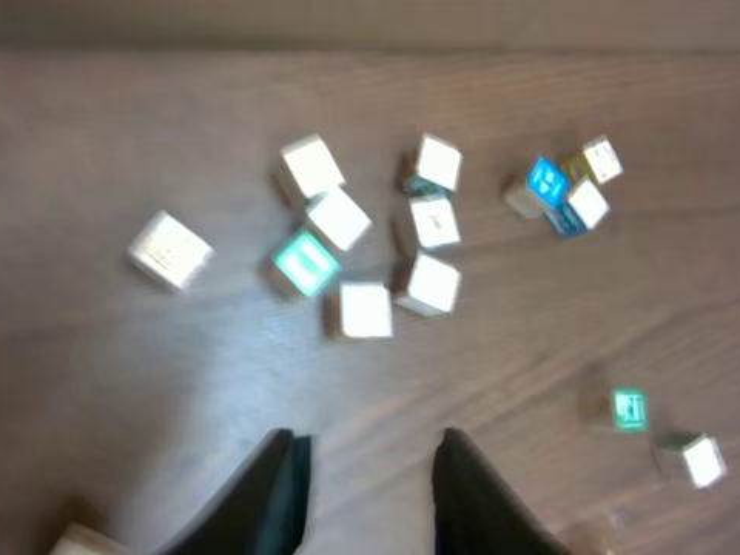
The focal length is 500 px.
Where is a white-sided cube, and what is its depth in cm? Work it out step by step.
Position in the image: (170, 252)
Edges: (142, 231), (195, 272)
Apparent size = √((195 - 142)² + (272 - 231)²) = 67 px
Physical size ≈ 3.5 cm
Distance = focal length · physical size / apparent size = 500 · 3.5 / 67 = 26.1 cm
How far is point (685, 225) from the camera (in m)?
0.47
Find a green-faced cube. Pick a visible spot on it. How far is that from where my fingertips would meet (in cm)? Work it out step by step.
Where the fingertips would meet: at (349, 455), depth ≈ 9.5 cm
Green-faced cube: at (302, 262), depth ≈ 29.8 cm
Forward = object depth - fingertip depth = 29.8 - 9.5 = 20.3 cm
Right of the fingertips ≈ -3.0 cm
Down from the fingertips ≈ -4.3 cm
Total distance = √(forward² + right² + down²) = √(20.3² + (-3.0)² + (-4.3)²) = 21.0 cm
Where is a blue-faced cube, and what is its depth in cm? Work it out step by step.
Position in the image: (535, 193)
Edges: (519, 211), (559, 171)
Apparent size = √((559 - 519)² + (211 - 171)²) = 57 px
Physical size ≈ 4.1 cm
Distance = focal length · physical size / apparent size = 500 · 4.1 / 57 = 36.0 cm
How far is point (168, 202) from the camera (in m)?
0.30
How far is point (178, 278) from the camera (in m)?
0.27
